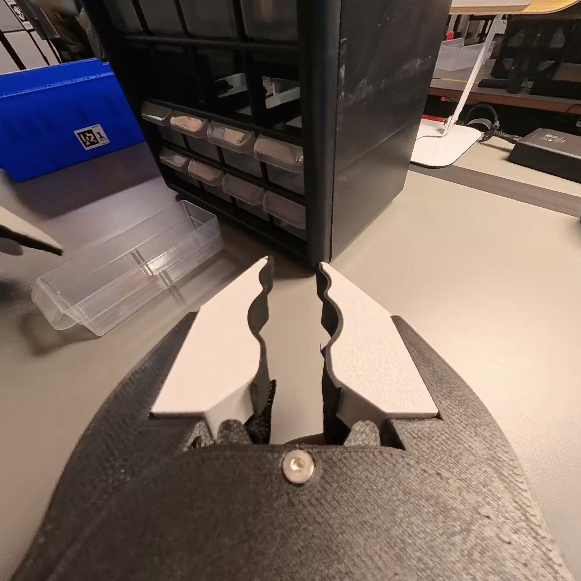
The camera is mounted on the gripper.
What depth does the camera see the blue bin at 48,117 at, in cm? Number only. 39.6
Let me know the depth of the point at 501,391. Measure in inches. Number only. 6.5
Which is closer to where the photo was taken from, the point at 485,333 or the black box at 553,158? point at 485,333
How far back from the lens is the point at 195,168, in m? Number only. 0.286
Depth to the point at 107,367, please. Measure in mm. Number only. 202
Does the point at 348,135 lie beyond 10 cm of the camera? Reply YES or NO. YES
